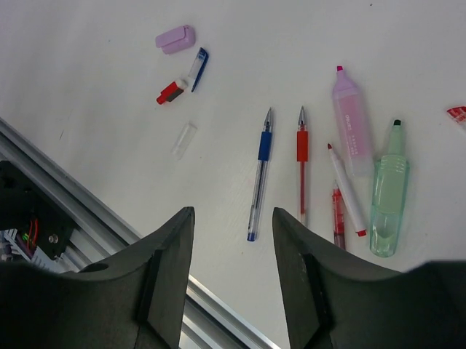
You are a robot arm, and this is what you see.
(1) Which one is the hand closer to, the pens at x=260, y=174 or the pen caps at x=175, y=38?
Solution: The pens
